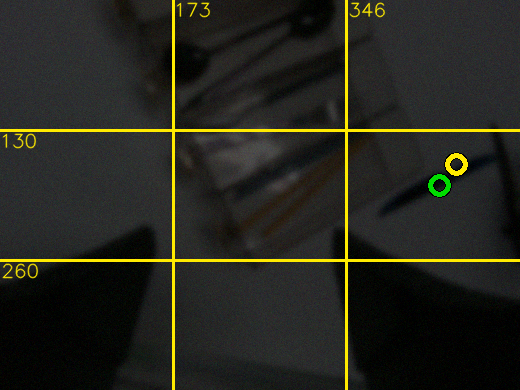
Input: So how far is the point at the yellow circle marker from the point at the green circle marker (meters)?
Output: ~0.043 meters.
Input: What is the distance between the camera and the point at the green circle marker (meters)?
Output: ~0.434 meters.
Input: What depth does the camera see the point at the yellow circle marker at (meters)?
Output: ~0.444 meters.
